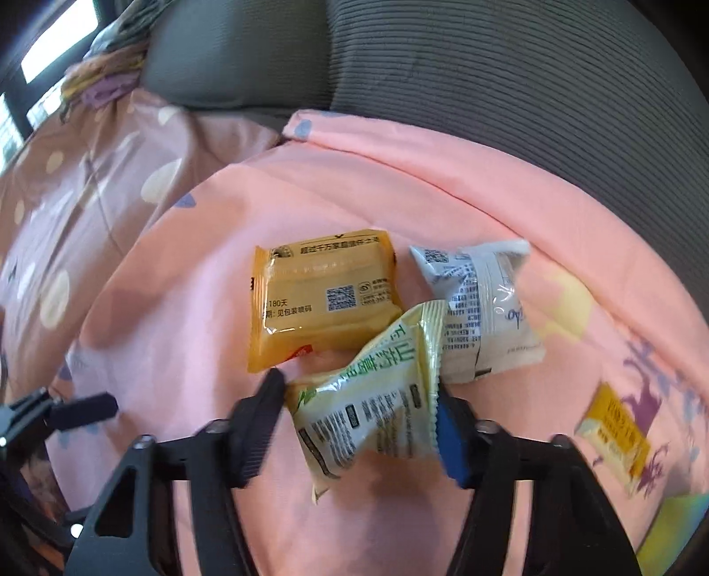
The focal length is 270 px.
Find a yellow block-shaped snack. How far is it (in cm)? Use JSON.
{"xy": [326, 293], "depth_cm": 13.6}
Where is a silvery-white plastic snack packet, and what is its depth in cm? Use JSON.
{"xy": [488, 336], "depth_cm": 11.3}
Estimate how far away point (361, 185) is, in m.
0.204
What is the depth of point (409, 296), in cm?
16.1
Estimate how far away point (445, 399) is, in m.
0.090
